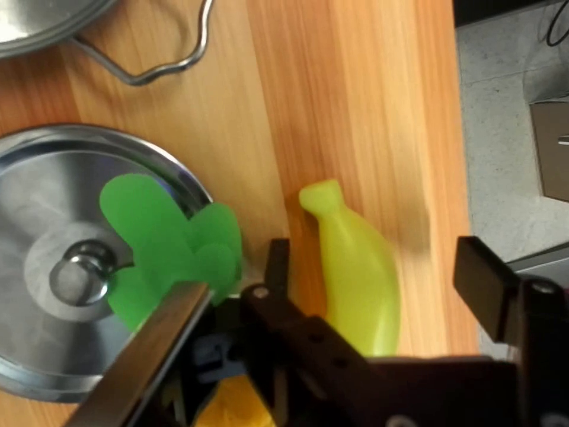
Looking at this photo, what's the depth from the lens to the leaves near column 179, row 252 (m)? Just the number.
0.145

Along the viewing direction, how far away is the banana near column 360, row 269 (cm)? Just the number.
15.7

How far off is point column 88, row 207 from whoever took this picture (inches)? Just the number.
5.9

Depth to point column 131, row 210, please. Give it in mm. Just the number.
144

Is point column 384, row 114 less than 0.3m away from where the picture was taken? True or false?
true

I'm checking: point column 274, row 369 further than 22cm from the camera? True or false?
false

